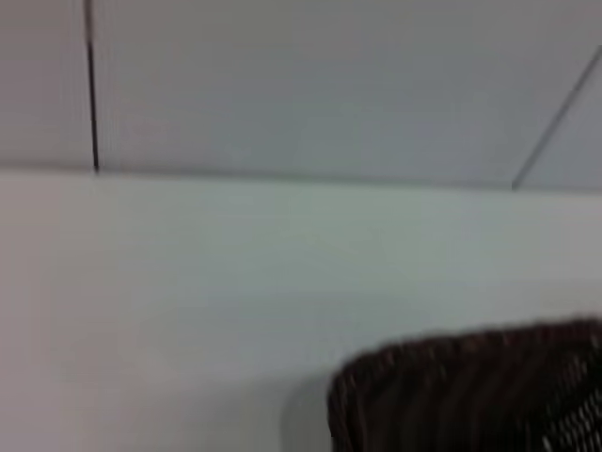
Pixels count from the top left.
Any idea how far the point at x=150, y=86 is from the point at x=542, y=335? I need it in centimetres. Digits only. 33.3
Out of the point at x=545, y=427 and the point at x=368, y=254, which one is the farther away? point at x=368, y=254
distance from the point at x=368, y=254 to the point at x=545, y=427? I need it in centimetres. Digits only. 18.5
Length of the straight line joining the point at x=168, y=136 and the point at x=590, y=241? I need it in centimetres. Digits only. 41.1
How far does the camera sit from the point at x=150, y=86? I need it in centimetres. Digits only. 45.4
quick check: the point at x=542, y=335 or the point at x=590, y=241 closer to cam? point at x=542, y=335
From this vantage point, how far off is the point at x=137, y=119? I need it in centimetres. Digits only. 47.4
